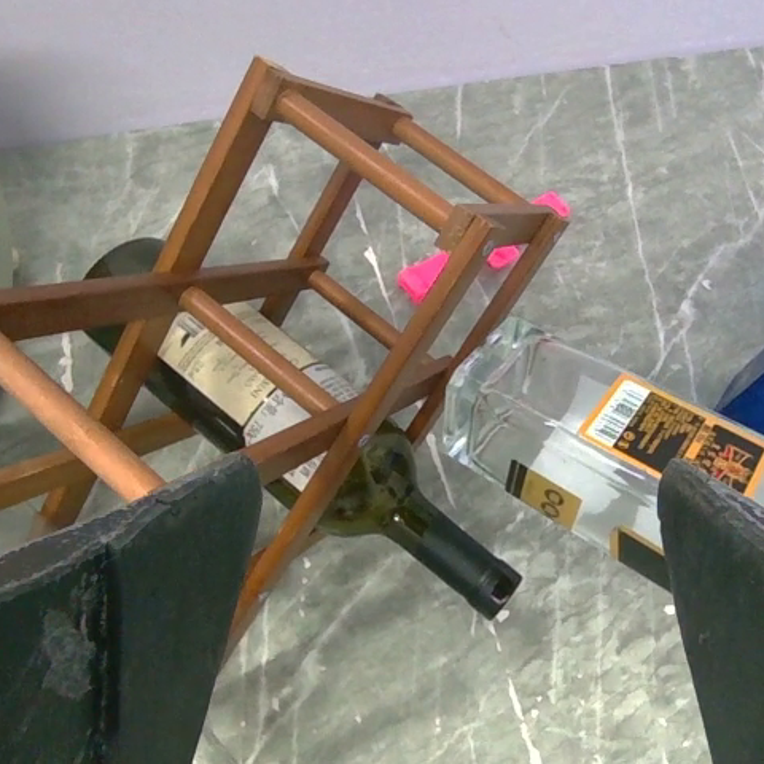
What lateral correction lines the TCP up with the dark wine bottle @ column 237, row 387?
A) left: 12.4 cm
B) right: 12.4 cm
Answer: A
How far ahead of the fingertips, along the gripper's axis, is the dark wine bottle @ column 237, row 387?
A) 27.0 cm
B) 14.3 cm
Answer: B
